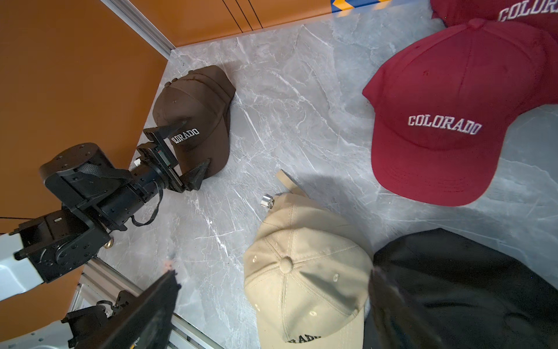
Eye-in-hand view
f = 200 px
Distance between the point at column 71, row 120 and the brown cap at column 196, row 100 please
399 millimeters
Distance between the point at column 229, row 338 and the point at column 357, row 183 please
367 millimeters
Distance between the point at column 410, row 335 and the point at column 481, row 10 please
436 millimeters
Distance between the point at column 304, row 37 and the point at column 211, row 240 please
512 millimeters
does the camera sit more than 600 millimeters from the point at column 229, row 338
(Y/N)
N
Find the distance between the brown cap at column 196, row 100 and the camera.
443 millimeters
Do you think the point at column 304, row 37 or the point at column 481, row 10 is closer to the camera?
The point at column 481, row 10
